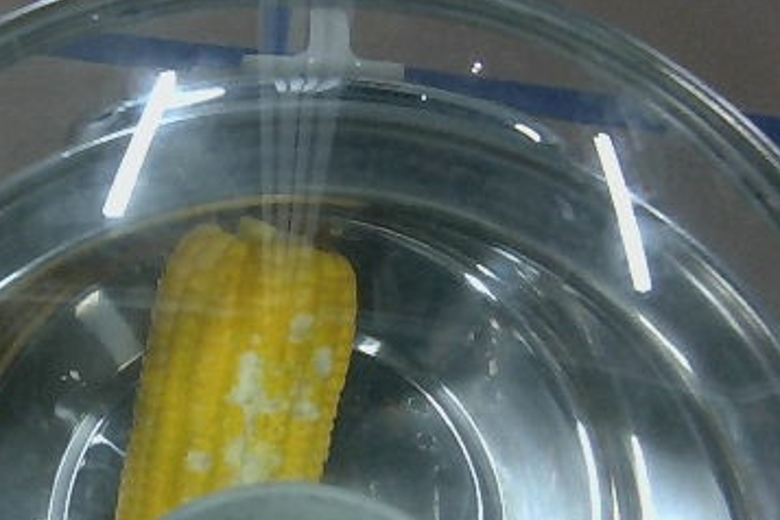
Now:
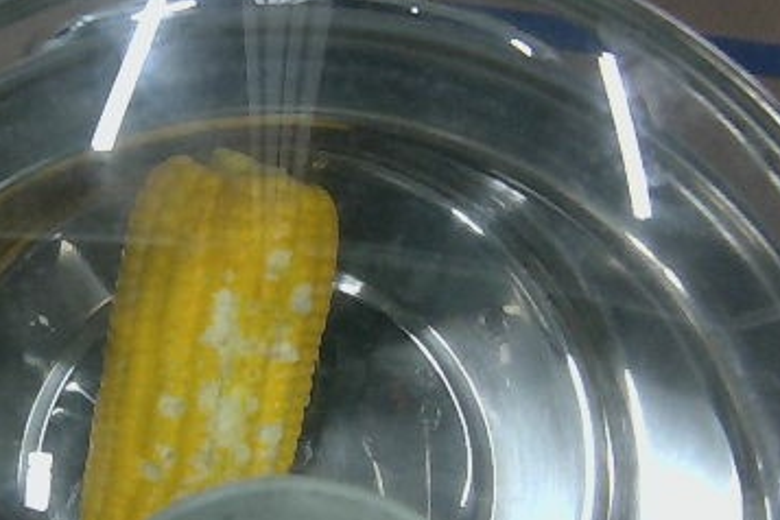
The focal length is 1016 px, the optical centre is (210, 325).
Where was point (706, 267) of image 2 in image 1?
[707, 337]
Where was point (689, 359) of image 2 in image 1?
[693, 430]
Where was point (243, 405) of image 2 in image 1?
[266, 460]
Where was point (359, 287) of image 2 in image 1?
[377, 347]
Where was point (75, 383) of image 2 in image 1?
[104, 435]
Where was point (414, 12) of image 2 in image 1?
[425, 100]
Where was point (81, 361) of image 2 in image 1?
[110, 414]
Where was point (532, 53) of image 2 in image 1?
[540, 137]
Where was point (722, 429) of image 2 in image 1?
[724, 490]
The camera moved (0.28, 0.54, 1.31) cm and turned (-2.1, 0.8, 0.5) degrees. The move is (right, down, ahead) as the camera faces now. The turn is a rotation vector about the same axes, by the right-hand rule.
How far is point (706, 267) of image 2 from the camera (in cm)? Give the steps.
In image 1: (707, 337)
Lens distortion: small
With the camera's turn undone = (707, 337) rotated by (2.1, -0.8, -0.5) degrees = (690, 296)
Disparity in y = 296 - 267 = 29 px
Pixels from centre = 296 - 325 = -29 px
Depth = (focal length · move down - pixels from centre · move ahead) / disparity = (1016 · 0.54 - (-29) · 1.31) / 29 = (548.64 - (-37.99)) / 29 = 586.63 / 29 = 20.2 cm
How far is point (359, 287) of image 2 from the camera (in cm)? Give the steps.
In image 1: (377, 347)
Lens distortion: small
With the camera's turn undone = (377, 347) rotated by (2.1, -0.8, -0.5) degrees = (362, 308)
Disparity in y = 308 - 287 = 21 px
Pixels from centre = 308 - 325 = -17 px
Depth = (focal length · move down - pixels from centre · move ahead) / disparity = (1016 · 0.54 - (-17) · 1.31) / 21 = (548.64 - (-22.27)) / 21 = 570.91 / 21 = 27.2 cm
